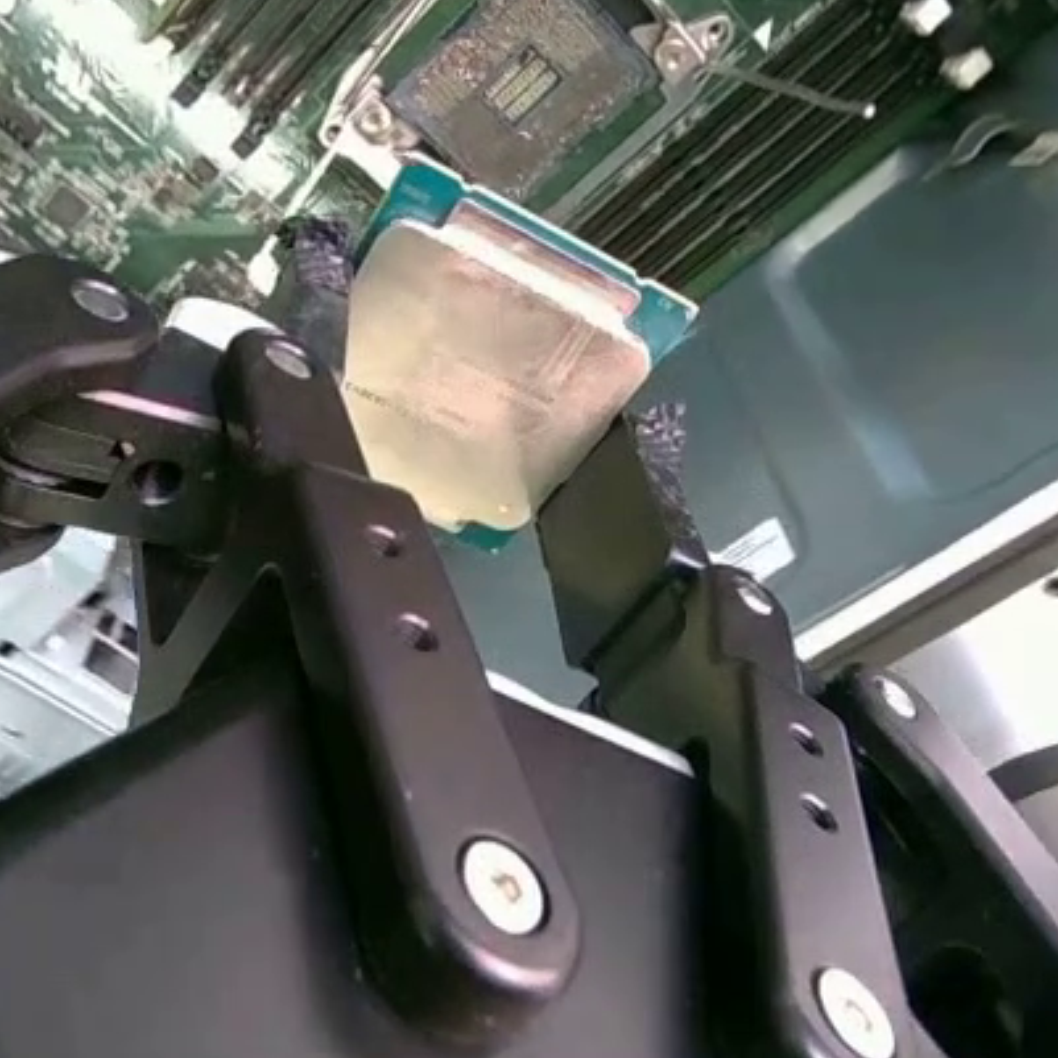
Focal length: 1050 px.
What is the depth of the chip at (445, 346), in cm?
15.2
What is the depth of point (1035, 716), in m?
0.347
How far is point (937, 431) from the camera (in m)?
0.229
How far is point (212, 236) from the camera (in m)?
0.324
